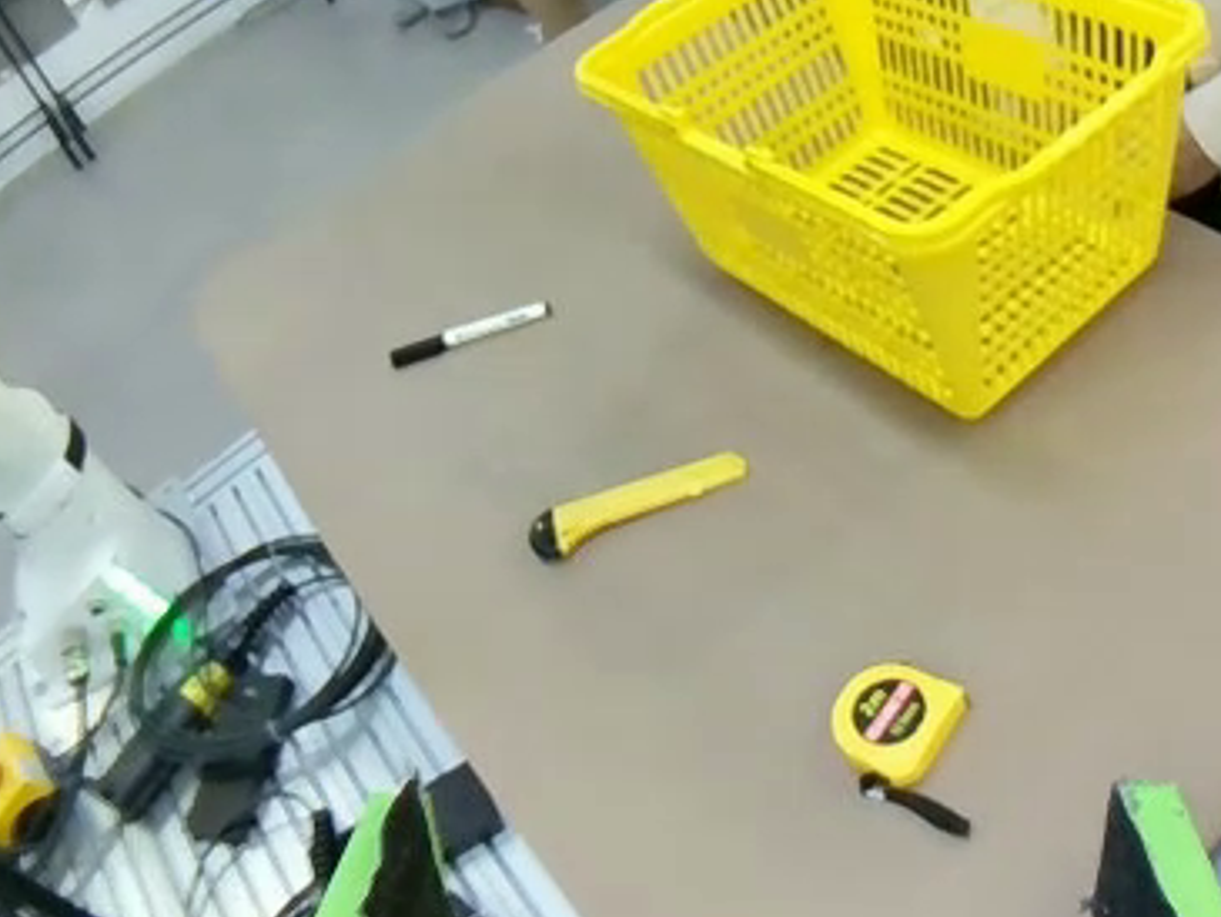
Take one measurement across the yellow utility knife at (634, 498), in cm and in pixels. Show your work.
Real span ≈ 14.1 cm
Endpoints: (530, 545), (732, 456)
Span in pixels = √((732 − 530)² + (545 − 456)²) = 221 px
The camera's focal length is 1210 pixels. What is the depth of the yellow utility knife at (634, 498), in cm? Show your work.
Distance from the camera = focal length × real span / span in pixels = 1210 × 14.1 / 221 = 77.2 cm
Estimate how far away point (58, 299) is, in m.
3.121
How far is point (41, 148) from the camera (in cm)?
384.0
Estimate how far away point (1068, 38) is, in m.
0.743
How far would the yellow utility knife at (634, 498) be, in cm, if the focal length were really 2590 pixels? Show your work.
Distance from the camera = focal length × real span / span in pixels = 2590 × 14.1 / 221 = 165.2 cm
